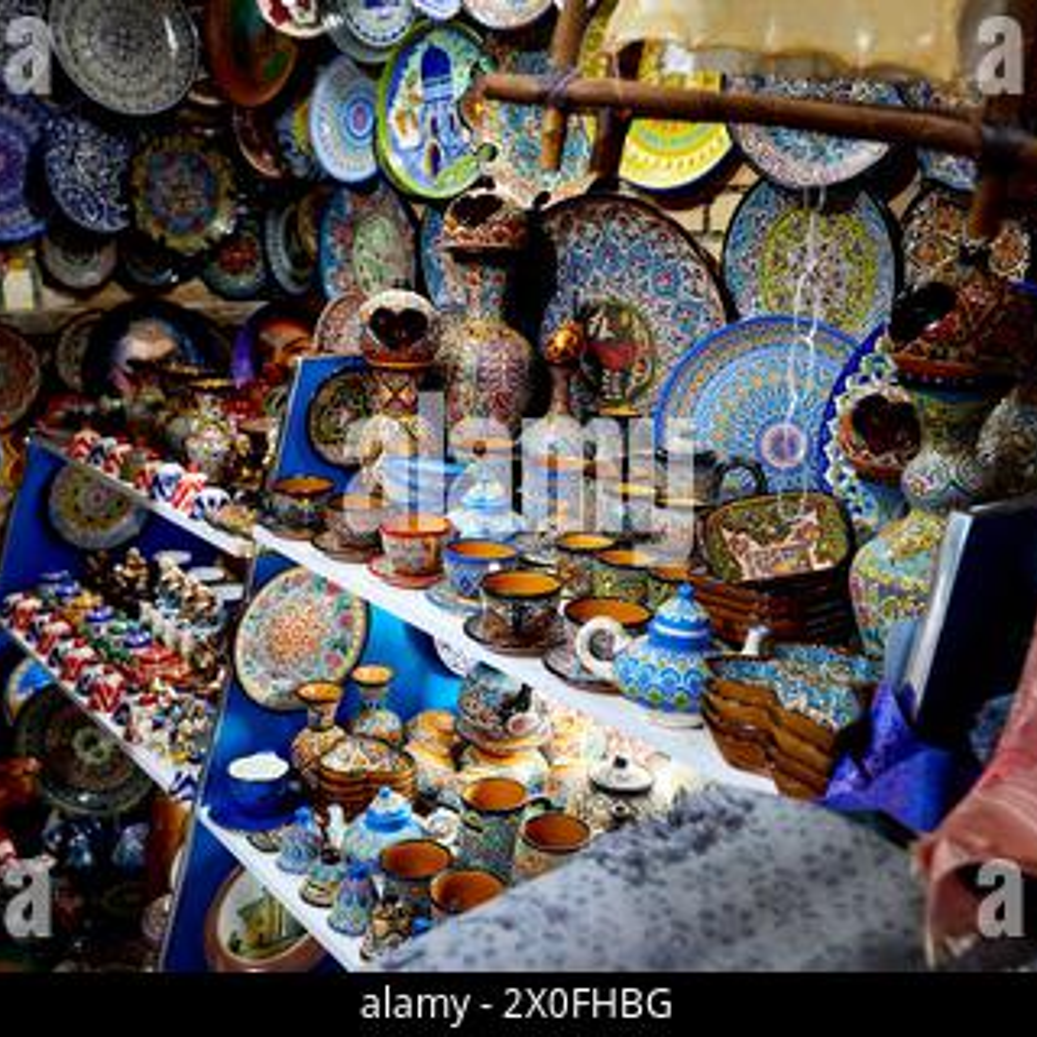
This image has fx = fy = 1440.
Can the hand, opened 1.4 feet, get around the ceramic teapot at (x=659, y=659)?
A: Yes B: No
A
